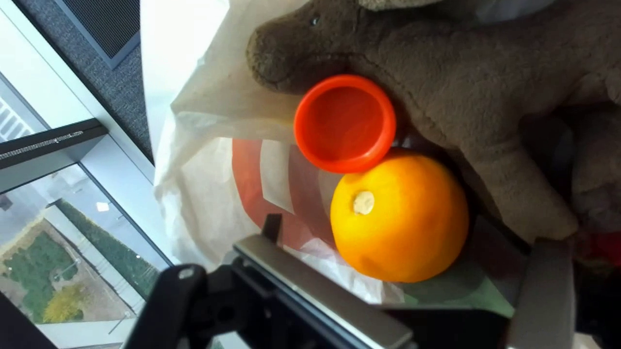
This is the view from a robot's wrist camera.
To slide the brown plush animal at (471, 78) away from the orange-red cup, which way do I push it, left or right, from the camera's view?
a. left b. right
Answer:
b. right
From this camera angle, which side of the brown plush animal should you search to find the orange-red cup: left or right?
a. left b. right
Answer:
a. left
